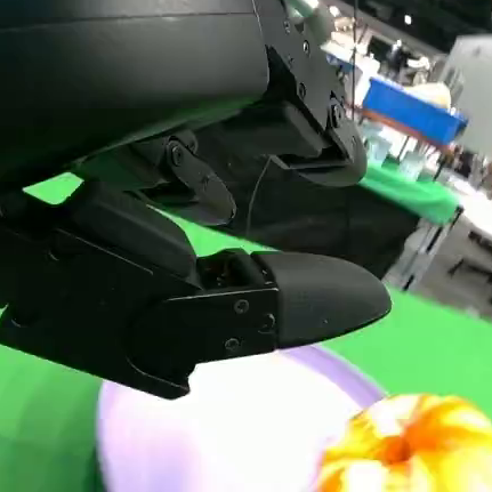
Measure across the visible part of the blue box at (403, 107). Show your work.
Physical size ≈ 23.0 cm
Edge pixels: (368, 91), (457, 133)
Size in the image = √((457 − 368)² + (133 − 91)²) = 98 px
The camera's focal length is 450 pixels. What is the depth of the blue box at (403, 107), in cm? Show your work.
Depth = focal length × physical size / size in the image = 450 × 23.0 / 98 = 105.6 cm
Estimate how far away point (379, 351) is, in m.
0.411
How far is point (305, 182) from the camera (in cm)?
95.3
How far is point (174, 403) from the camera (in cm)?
24.8
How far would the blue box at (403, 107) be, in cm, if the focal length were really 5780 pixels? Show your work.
Depth = focal length × physical size / size in the image = 5780 × 23.0 / 98 = 1356.5 cm
